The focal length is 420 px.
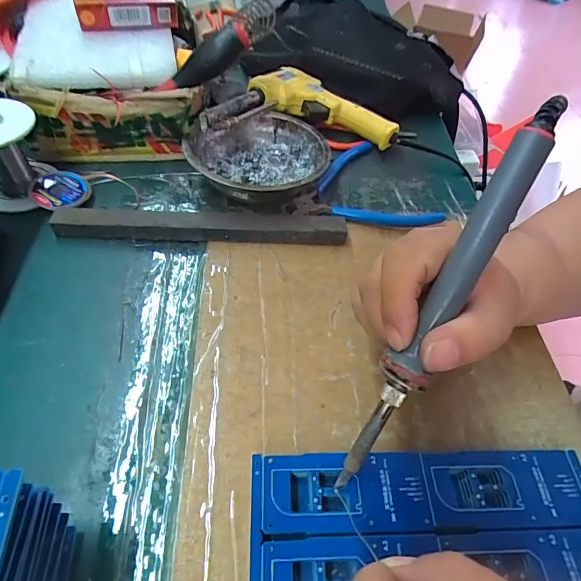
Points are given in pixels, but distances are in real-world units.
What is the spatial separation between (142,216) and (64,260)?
0.228 feet

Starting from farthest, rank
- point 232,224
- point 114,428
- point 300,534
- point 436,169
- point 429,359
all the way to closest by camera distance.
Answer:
point 436,169 > point 232,224 > point 114,428 > point 300,534 > point 429,359

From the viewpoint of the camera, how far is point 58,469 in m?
0.244

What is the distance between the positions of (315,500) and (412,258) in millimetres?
138

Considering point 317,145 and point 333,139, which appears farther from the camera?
point 333,139

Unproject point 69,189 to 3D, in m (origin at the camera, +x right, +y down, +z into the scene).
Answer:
(-0.190, -0.087, 0.360)

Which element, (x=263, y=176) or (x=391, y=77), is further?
(x=391, y=77)

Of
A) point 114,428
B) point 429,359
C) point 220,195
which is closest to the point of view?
point 429,359

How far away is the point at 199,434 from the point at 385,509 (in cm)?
11.5

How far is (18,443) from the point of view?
9.96 inches

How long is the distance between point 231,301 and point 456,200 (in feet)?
0.825

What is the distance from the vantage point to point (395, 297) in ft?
0.669

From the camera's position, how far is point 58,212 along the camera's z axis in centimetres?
33.6

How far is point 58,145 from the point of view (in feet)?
1.243

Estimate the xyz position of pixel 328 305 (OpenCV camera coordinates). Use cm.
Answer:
(2.9, 1.2, 31.9)

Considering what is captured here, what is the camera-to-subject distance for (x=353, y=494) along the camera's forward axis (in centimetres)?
22.6

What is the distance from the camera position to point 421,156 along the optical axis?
43.5 centimetres

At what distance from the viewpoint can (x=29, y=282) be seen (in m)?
0.316

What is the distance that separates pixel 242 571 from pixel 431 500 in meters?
0.107

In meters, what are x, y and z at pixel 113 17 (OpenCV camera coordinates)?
(-0.160, -0.246, 0.376)

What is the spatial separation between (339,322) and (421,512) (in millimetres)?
133

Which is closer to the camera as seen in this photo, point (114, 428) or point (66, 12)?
point (114, 428)

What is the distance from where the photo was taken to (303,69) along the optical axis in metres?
0.457
